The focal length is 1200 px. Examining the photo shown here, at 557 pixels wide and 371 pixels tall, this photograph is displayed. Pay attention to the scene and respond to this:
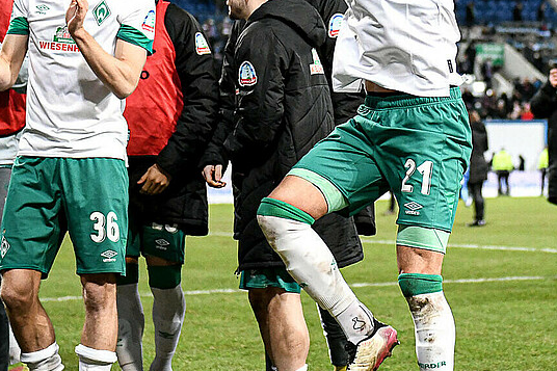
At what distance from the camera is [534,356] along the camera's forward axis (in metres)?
7.17

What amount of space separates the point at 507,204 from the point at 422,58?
2098 cm

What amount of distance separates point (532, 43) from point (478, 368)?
3348 centimetres

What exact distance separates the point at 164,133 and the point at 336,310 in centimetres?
179

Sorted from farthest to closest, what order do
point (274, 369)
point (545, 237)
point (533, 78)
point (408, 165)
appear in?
point (533, 78) > point (545, 237) > point (274, 369) > point (408, 165)

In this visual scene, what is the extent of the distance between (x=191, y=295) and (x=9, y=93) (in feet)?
15.7

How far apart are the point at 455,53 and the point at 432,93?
277 mm

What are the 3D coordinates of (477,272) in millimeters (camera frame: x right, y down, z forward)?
(2038, 897, 12264)

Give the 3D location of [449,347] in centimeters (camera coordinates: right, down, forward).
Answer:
(67, 63, 470)

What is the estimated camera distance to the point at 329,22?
20.3ft

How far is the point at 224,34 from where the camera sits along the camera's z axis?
112 feet

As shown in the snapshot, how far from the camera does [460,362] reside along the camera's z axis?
7044mm

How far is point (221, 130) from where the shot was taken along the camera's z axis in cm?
589

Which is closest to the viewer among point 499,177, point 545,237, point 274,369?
point 274,369

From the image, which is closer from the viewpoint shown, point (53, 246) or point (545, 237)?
point (53, 246)

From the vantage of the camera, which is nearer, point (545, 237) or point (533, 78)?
point (545, 237)

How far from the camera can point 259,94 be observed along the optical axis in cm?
552

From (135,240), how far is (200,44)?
1.07 metres

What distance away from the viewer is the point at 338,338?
629 centimetres

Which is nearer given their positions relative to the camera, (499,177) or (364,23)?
(364,23)

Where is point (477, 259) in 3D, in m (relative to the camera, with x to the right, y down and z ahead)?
(2.28, 0.85, 13.73)

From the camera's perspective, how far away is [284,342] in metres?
5.44

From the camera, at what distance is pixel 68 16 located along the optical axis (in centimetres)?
480
